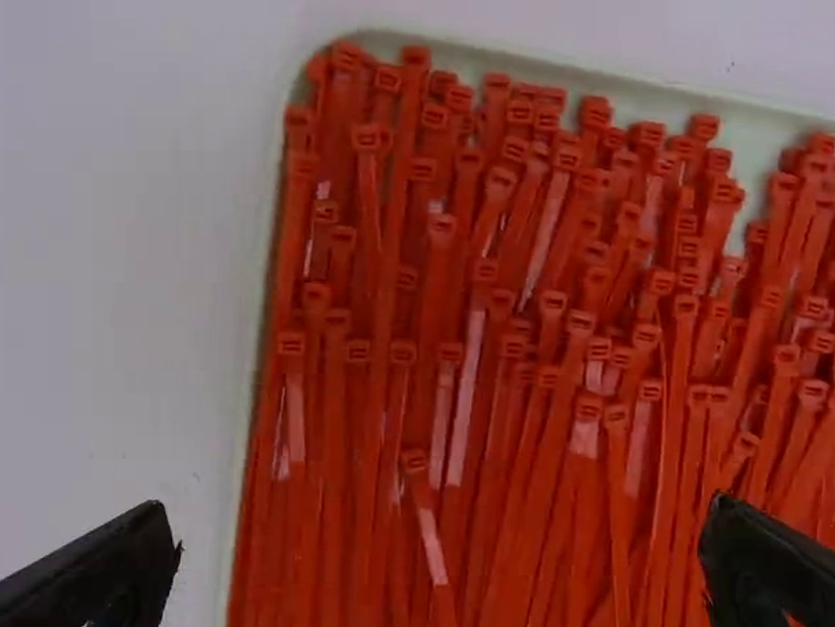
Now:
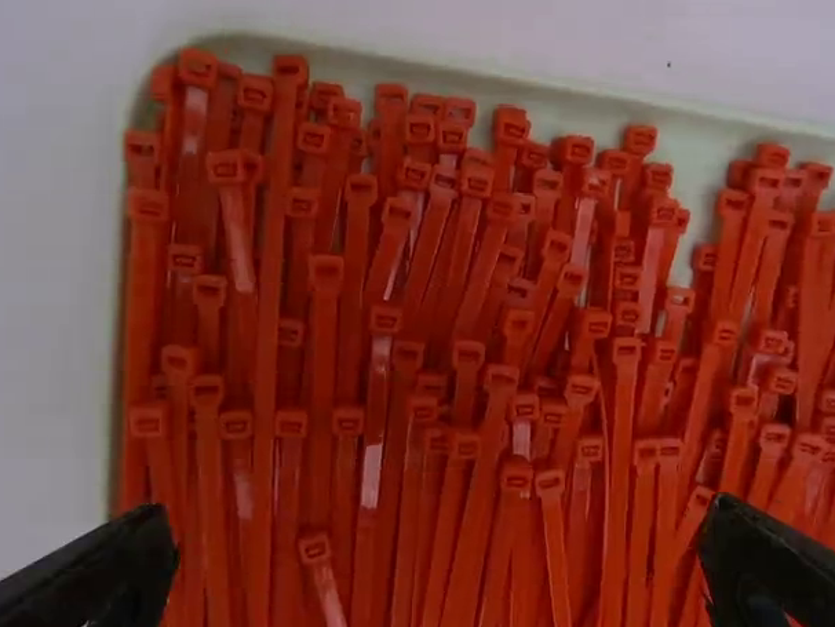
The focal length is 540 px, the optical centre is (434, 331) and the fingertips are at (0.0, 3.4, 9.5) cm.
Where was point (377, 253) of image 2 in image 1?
[481, 214]
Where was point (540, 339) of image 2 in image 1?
[612, 294]
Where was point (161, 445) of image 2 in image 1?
[299, 363]
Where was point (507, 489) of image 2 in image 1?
[581, 417]
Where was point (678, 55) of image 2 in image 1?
[741, 55]
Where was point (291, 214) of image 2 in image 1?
[412, 178]
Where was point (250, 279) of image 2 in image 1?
[376, 230]
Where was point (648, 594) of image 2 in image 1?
[694, 520]
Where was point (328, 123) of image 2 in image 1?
[446, 104]
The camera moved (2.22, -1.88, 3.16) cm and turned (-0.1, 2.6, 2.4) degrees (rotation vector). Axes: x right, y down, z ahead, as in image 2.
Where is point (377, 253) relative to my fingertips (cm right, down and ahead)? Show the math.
Same point in image 1: (481, 214)
Lens distortion: small
Without the rotation = (481, 214) rotated by (0.1, -2.6, -2.4) degrees = (451, 212)
Parallax in x = 451 − 377 = 74 px
Pixels from centre = 451 − 434 = 17 px
Depth = (focal length × move right − pixels from centre × move ahead) / parallax = (540 × 2.22 − 17 × 3.16) / 74 = (1198.8 − 53.72) / 74 = 1145.08 / 74 = 15.5 cm
Right of the camera = (x − centre x) × depth / focal length = (377 − 434) × 15.5 / 540 = -1.6 cm
Down from the camera = (y − centre y) × depth / focal length = (253 − 331) × 15.5 / 540 = -2.2 cm
From the fingertips = (right, down, depth) − fingertips = (-1.6, -2.2, 15.5) − (0.0, 3.4, 9.5) = (-1.6, -5.6, 6.0) cm
Between the fingers? no
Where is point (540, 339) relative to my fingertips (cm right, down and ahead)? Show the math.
Same point in image 1: (612, 294)
Lens distortion: small
Without the rotation = (612, 294) rotated by (0.1, -2.6, -2.4) degrees = (584, 287)
Parallax in y = 287 − 339 = -52 px
Pixels from centre = 287 − 331 = -44 px
Depth = (focal length × move down − pixels from centre × move ahead) / parallax = (540 × (-1.88) − (-44) × 3.16) / (-52) = (-1015.2 − (-139.04)) / (-52) = -876.16 / (-52) = 16.8 cm
Right of the camera = (x − centre x) × depth / focal length = (540 − 434) × 16.8 / 540 = 3.3 cm
Down from the camera = (y − centre y) × depth / focal length = (339 − 331) × 16.8 / 540 = 0.2 cm
From the fingertips = (right, down, depth) − fingertips = (3.3, 0.2, 16.8) − (0.0, 3.4, 9.5) = (3.3, -3.2, 7.3) cm
Between the fingers? no
